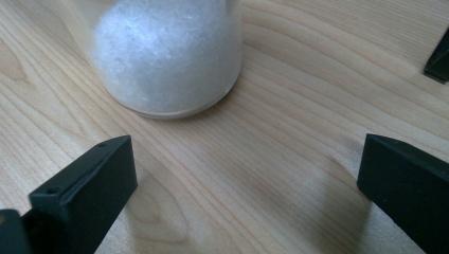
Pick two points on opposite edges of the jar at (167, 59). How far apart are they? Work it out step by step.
Physical span ≈ 6.6 cm
Opposite edges: (89, 59), (241, 59)
Span in pixels = 241 − 89 = 152 px
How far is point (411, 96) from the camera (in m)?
0.118
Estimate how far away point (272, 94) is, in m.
0.117
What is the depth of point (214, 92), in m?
0.100
